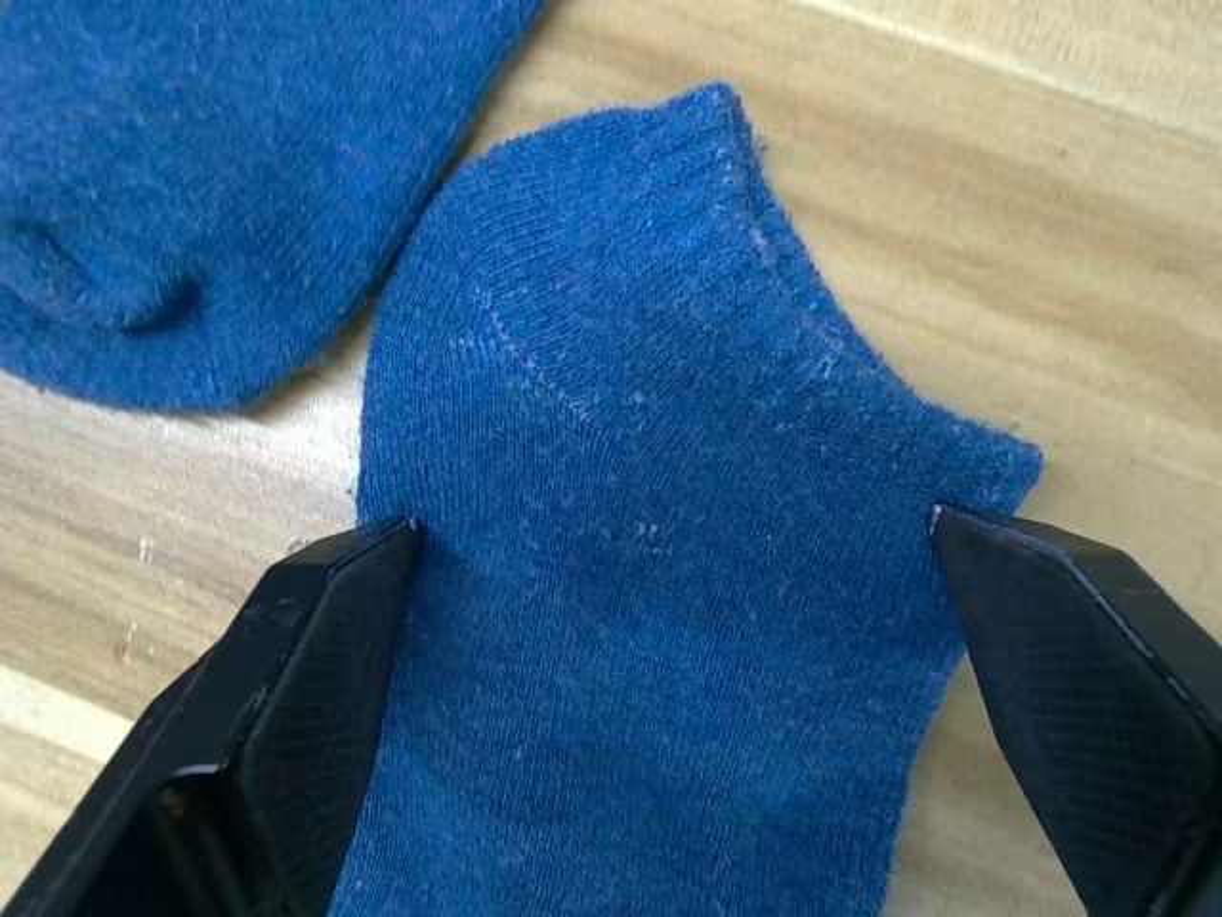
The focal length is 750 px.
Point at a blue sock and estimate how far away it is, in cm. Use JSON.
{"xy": [680, 648], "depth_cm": 10.1}
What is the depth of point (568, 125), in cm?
10.6
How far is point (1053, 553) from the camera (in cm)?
7.7
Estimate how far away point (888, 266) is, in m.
0.11
